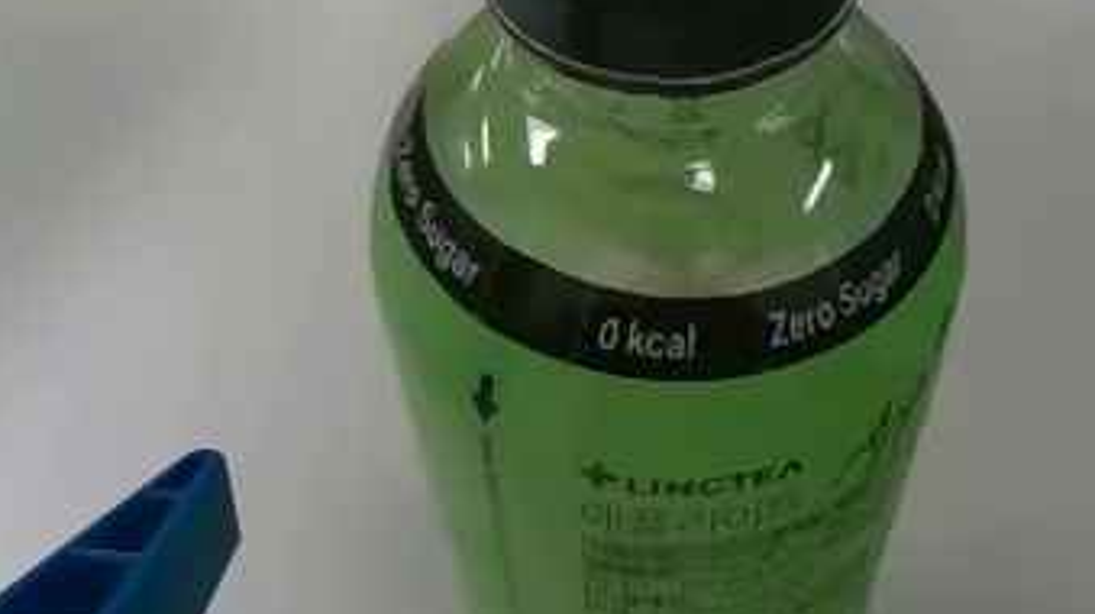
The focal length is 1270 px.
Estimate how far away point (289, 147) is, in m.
0.344
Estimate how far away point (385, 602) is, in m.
0.259
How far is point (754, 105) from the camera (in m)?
0.110
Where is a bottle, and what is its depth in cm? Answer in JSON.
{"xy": [670, 292], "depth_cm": 10.9}
